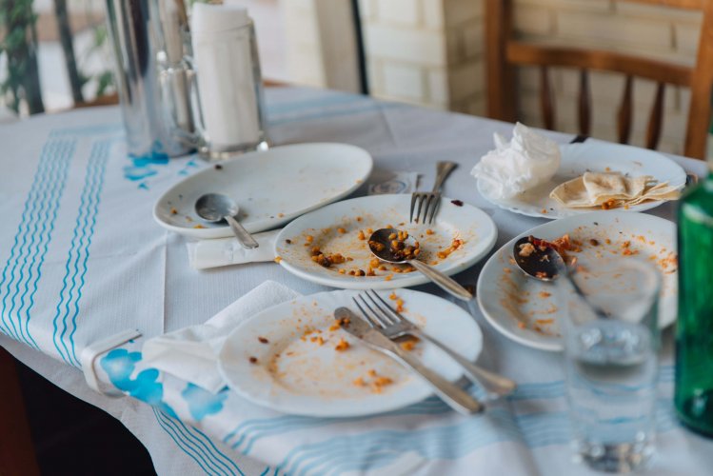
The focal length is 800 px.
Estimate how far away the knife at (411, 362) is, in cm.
66.5
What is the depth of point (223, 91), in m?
1.20
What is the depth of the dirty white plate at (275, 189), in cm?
114.1
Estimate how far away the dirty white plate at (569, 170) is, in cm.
103.1
